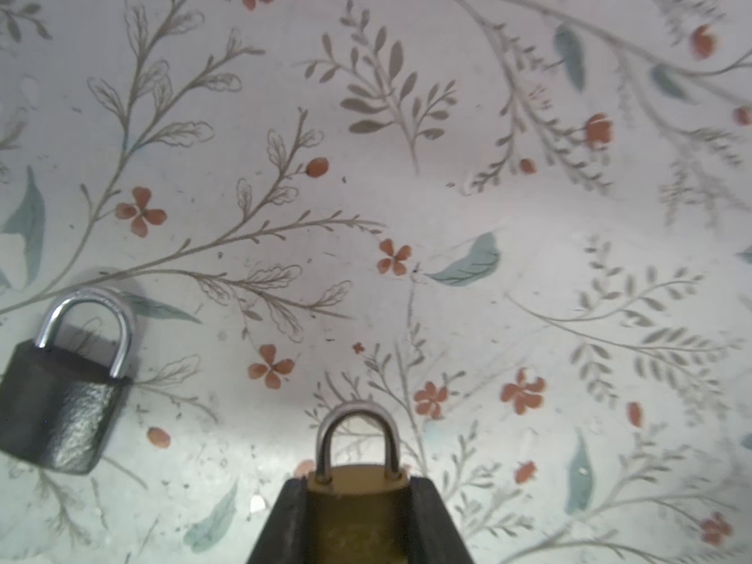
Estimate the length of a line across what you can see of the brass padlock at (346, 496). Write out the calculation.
True size ≈ 2.2 cm
Opposite edges: (307, 496), (408, 496)
Size in pixels = 408 − 307 = 101 px
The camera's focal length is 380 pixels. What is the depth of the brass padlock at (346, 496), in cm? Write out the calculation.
Depth = focal length × true size / size in pixels = 380 × 2.2 / 101 = 8.3 cm
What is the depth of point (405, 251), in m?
0.134
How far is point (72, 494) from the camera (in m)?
0.124
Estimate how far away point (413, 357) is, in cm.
13.6
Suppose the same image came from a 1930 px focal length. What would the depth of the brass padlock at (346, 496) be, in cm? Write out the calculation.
Depth = focal length × true size / size in pixels = 1930 × 2.2 / 101 = 42.0 cm
